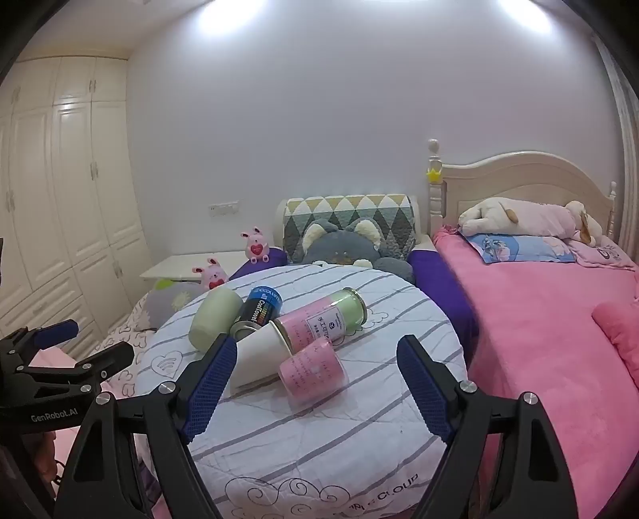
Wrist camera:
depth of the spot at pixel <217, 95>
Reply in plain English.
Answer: The camera sees the spot at pixel <217, 95> at a depth of 1150 mm.
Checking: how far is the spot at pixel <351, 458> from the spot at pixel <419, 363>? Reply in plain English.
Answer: The direct distance between the spot at pixel <351, 458> and the spot at pixel <419, 363> works out to 180 mm.
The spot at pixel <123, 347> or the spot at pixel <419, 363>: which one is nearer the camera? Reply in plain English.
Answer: Comparing the spot at pixel <123, 347> with the spot at pixel <419, 363>, the nearer to the camera is the spot at pixel <419, 363>.
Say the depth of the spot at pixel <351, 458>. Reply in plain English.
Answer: The spot at pixel <351, 458> has a depth from the camera of 193 mm.
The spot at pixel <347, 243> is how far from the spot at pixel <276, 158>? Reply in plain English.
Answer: Between the spot at pixel <276, 158> and the spot at pixel <347, 243>, the distance is 669 mm.
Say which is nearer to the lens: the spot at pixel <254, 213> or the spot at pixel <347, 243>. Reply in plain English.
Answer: In the comparison between the spot at pixel <254, 213> and the spot at pixel <347, 243>, the closer to the camera is the spot at pixel <347, 243>.
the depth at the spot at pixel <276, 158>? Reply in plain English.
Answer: The spot at pixel <276, 158> is at a depth of 1281 mm.
